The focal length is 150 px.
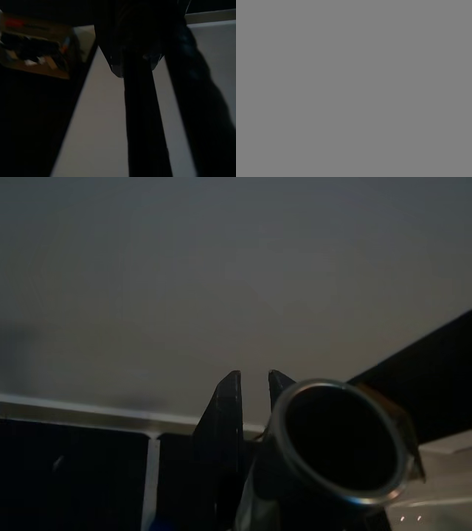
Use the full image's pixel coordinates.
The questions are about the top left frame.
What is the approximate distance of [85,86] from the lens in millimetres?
518

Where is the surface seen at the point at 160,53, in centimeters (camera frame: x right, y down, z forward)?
(2.1, -1.9, 7.3)

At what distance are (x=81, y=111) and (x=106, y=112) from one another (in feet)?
0.270

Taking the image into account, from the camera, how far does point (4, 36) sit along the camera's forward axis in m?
0.687

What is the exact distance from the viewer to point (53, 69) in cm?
85.7

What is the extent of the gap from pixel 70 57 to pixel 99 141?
565 mm

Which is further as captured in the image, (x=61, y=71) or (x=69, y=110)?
(x=61, y=71)

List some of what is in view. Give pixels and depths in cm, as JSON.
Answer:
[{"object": "dark blue dustpan handle", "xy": [192, 92], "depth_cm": 5.9}]

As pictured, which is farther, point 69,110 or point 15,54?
point 15,54

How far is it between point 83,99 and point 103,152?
18.6 cm

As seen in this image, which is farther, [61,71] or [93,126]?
[61,71]

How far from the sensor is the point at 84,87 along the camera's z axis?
1.693ft

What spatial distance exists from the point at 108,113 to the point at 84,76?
7.52 inches

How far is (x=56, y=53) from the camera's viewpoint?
784 millimetres

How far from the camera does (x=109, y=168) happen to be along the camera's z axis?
353 mm

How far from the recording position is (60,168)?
0.369 m

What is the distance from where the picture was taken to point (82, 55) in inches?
35.61

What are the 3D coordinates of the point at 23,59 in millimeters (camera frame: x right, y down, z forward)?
(-509, -168, 777)
